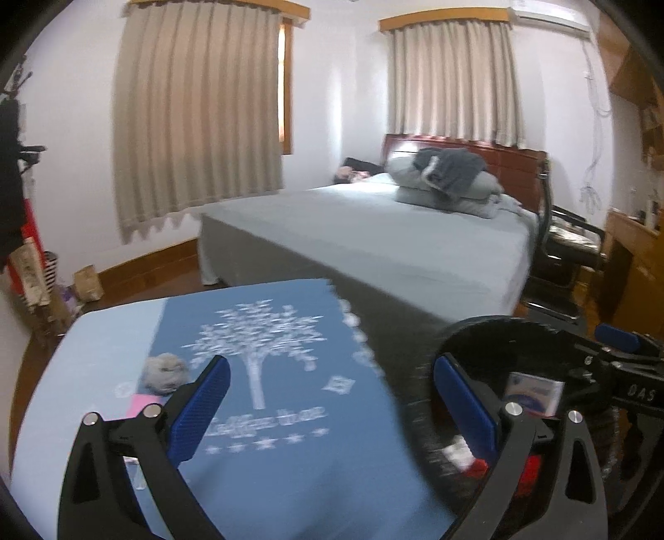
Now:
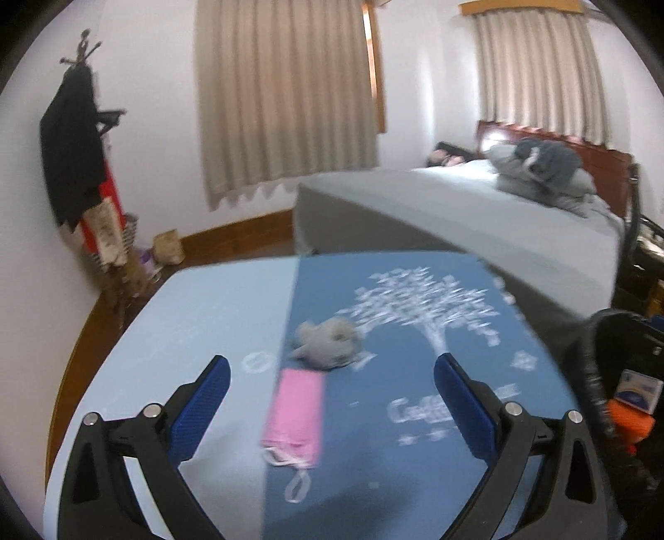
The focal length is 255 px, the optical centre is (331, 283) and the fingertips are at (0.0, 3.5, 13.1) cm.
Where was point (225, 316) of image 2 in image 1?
[108, 354]
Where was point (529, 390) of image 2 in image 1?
[338, 412]
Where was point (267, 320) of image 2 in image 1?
[134, 356]
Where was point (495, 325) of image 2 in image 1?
[316, 351]
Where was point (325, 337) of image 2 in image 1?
[156, 369]
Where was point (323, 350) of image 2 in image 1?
[156, 379]
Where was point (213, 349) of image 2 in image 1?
[97, 382]
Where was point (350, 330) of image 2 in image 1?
[173, 363]
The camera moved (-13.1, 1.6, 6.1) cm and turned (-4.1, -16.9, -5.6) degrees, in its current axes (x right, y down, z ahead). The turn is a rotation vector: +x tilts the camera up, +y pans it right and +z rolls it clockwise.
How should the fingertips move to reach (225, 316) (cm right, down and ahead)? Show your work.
Same point in image 1: (108, 354)
Lens distortion: too large to triangulate
Estimated depth ~ 32.2 cm
Right of the camera ~ -14.3 cm
Down from the camera ~ 4.4 cm
From the fingertips = (right, down, depth) - fingertips = (-14.3, 4.4, 32.2) - (0.0, 3.5, 13.1) = (-14.3, 0.9, 19.1) cm
Between the fingers? no
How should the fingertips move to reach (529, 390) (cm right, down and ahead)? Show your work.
Same point in image 1: (338, 412)
Lens distortion: too large to triangulate
Estimated depth ~ 18.0 cm
Right of the camera ~ 19.8 cm
Down from the camera ~ 10.7 cm
From the fingertips = (right, down, depth) - fingertips = (19.8, 10.7, 18.0) - (0.0, 3.5, 13.1) = (19.8, 7.2, 4.9) cm
Between the fingers? no
